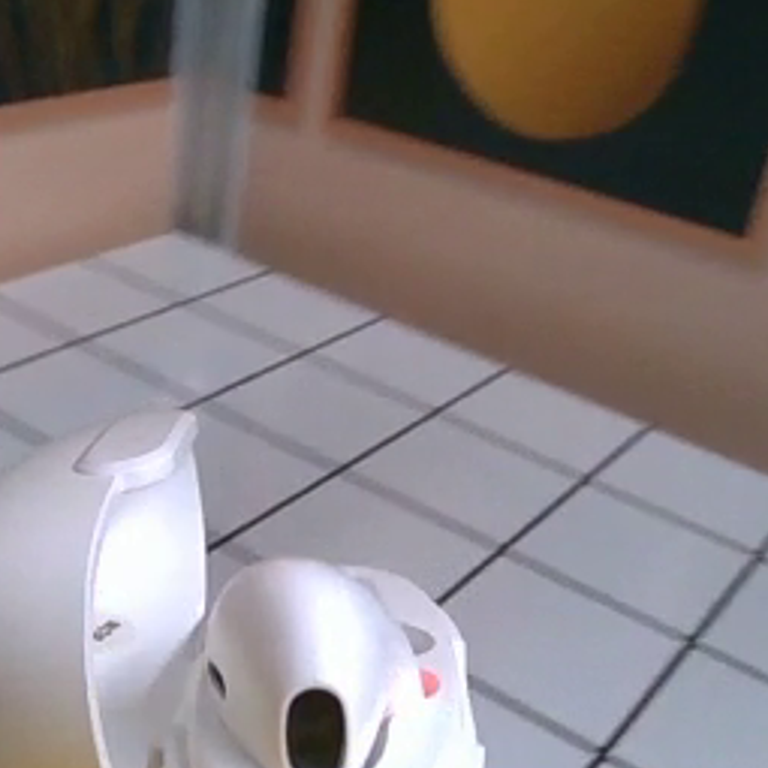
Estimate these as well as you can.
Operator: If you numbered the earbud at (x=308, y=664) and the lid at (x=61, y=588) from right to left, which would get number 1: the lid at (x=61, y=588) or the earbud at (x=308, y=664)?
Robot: the earbud
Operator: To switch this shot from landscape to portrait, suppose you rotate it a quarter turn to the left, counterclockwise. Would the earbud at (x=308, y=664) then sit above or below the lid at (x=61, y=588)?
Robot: above
